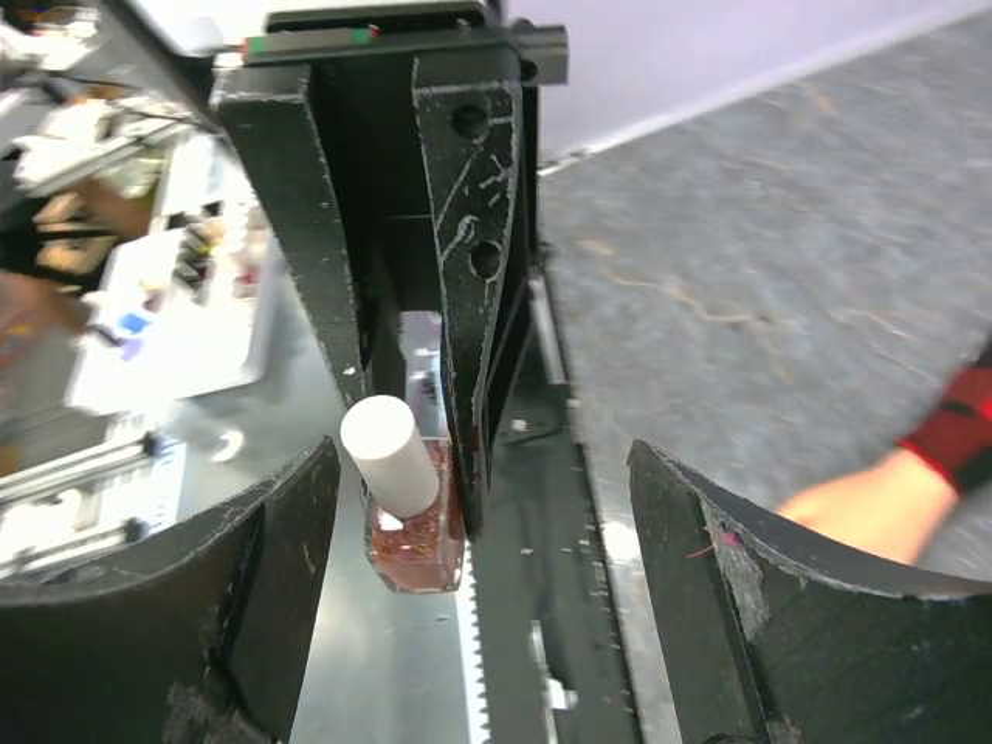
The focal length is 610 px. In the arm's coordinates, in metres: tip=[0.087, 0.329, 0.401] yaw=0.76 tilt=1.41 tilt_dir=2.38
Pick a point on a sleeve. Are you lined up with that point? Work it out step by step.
Sleeve: pixel (952, 440)
Going straight down, the gripper lands at: (656, 641)
Gap right in the image ≈ 0.221 m
Gap up in the image ≈ 0.108 m
Image right, in the arm's axes = (cos(yaw), sin(yaw)) = (cos(0.76), sin(0.76)) = (0.725, 0.689)
Image up, in the arm's axes = (-sin(yaw), cos(yaw)) = (-0.689, 0.725)
Move = gap right * image right + gap up * image up = 0.221 * (0.725, 0.689) + 0.108 * (-0.689, 0.725) = (0.086, 0.231) m
Goal = tip + move = (0.087, 0.329) + (0.086, 0.231) = (0.173, 0.560) m
Length of the move = sqrt(0.086^2 + 0.231^2) = 0.246 m
Lined up (within 0.02 m)? 0.246 >= 0.02, so no
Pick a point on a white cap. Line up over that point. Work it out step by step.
White cap: pixel (380, 437)
Going straight down, the gripper lands at: (656, 641)
Gap right in the image ≈ -0.013 m
Gap up in the image ≈ -0.004 m
Image right, in the arm's axes = (cos(yaw), sin(yaw)) = (cos(0.76), sin(0.76)) = (0.725, 0.689)
Image up, in the arm's axes = (-sin(yaw), cos(yaw)) = (-0.689, 0.725)
Move = gap right * image right + gap up * image up = -0.013 * (0.725, 0.689) + (-0.004) * (-0.689, 0.725) = (-0.007, -0.012) m
Goal = tip + move = (0.087, 0.329) + (-0.007, -0.012) = (0.080, 0.317) m
Length of the move = sqrt((-0.007)^2 + (-0.012)^2) = 0.014 m
Lined up to begin with (within 0.02 m)? 0.014 < 0.02, so yes
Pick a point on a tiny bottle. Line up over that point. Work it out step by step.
Tiny bottle: pixel (414, 533)
Going straight down, the gripper lands at: (656, 641)
Gap right in the image ≈ -0.020 m
Gap up in the image ≈ -0.015 m (as if seen from straight overhead; perspective puts the point's pixel above the landing spot)
Image right, in the arm's axes = (cos(yaw), sin(yaw)) = (cos(0.76), sin(0.76)) = (0.725, 0.689)
Image up, in the arm's axes = (-sin(yaw), cos(yaw)) = (-0.689, 0.725)
Move = gap right * image right + gap up * image up = -0.020 * (0.725, 0.689) + (-0.015) * (-0.689, 0.725) = (-0.004, -0.025) m
Goal = tip + move = (0.087, 0.329) + (-0.004, -0.025) = (0.083, 0.304) m
Length of the move = sqrt((-0.004)^2 + (-0.025)^2) = 0.025 m
Lined up to begin with (within 0.02 m)? 0.025 >= 0.02, so no
